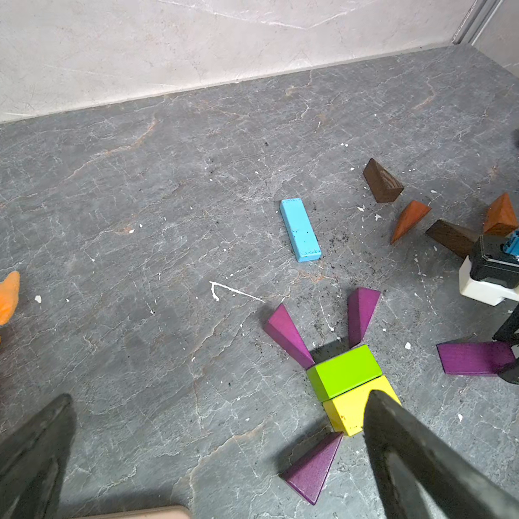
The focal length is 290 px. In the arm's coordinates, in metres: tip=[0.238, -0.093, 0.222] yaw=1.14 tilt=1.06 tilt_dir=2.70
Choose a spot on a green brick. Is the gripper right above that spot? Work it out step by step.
Green brick: pixel (348, 370)
Spot straight below the gripper: (214, 439)
Offset right in the image ≈ 0.129 m
Offset up in the image ≈ 0.052 m
Image right, in the arm's axes = (cos(yaw), sin(yaw)) = (cos(1.14), sin(1.14)) = (0.418, 0.909)
Image up, in the arm's axes = (-sin(yaw), cos(yaw)) = (-0.909, 0.418)
Move = offset right × image right + offset up × image up = 0.129 × (0.418, 0.909) + 0.052 × (-0.909, 0.418) = (0.007, 0.139) m
Goal = tip + move = (0.238, -0.093) + (0.007, 0.139) = (0.245, 0.046) m
Distance to move = √(0.007² + 0.139²) = 0.139 m
Lined up (within 0.02 m)? 0.139 ≥ 0.02, so no
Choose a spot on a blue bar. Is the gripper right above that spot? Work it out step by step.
Blue bar: pixel (299, 229)
Spot straight below the gripper: (214, 439)
Offset right in the image ≈ 0.110 m
Offset up in the image ≈ 0.217 m
Image right, in the arm's axes = (cos(yaw), sin(yaw)) = (cos(1.14), sin(1.14)) = (0.418, 0.909)
Image up, in the arm's axes = (-sin(yaw), cos(yaw)) = (-0.909, 0.418)
Move = offset right × image right + offset up × image up = 0.110 × (0.418, 0.909) + 0.217 × (-0.909, 0.418) = (-0.151, 0.191) m
Goal = tip + move = (0.238, -0.093) + (-0.151, 0.191) = (0.087, 0.098) m
Distance to move = √((-0.151)² + 0.191²) = 0.243 m
Lined up (within 0.02 m)? 0.243 ≥ 0.02, so no
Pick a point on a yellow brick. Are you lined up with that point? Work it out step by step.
Yellow brick: pixel (343, 408)
Spot straight below the gripper: (214, 439)
Offset right in the image ≈ 0.117 m
Offset up in the image ≈ 0.021 m
Image right, in the arm's axes = (cos(yaw), sin(yaw)) = (cos(1.14), sin(1.14)) = (0.418, 0.909)
Image up, in the arm's axes = (-sin(yaw), cos(yaw)) = (-0.909, 0.418)
Move = offset right × image right + offset up × image up = 0.117 × (0.418, 0.909) + 0.021 × (-0.909, 0.418) = (0.030, 0.115) m
Goal = tip + move = (0.238, -0.093) + (0.030, 0.115) = (0.268, 0.022) m
Distance to move = √(0.030² + 0.115²) = 0.119 m
Lined up (within 0.02 m)? 0.119 ≥ 0.02, so no
